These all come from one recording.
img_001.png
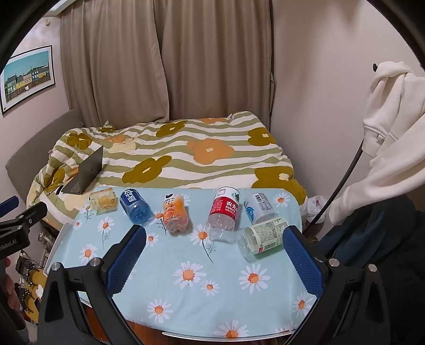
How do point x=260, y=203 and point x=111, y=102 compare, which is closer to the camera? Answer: Point x=260, y=203.
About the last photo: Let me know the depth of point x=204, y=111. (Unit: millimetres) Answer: ~1507 millimetres.
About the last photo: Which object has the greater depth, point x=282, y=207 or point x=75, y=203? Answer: Point x=75, y=203.
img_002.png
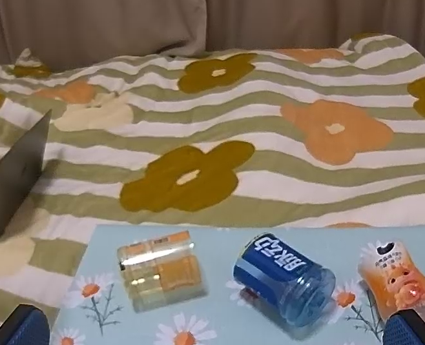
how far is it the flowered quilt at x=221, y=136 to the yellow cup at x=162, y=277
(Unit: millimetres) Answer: ~615 millimetres.
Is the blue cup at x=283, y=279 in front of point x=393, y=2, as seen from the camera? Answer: Yep.
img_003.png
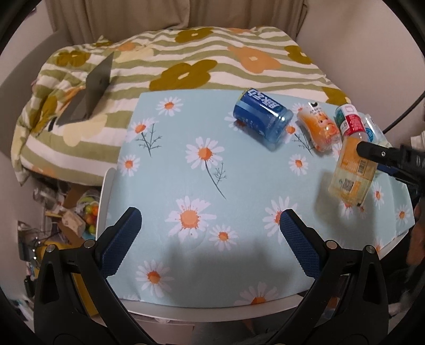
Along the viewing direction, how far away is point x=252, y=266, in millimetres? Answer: ~183 millimetres.
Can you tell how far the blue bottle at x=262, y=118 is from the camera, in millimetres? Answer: ~236 millimetres.
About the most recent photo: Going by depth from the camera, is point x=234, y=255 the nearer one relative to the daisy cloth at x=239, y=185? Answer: Yep.
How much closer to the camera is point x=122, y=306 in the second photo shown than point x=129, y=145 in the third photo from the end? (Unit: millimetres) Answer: 698 millimetres.
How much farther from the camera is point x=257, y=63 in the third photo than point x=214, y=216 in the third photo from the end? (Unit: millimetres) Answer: 364 millimetres.
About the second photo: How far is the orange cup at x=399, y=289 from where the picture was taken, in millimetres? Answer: ~332 millimetres.
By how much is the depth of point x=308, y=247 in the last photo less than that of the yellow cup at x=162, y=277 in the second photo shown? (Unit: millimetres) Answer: 325 millimetres.
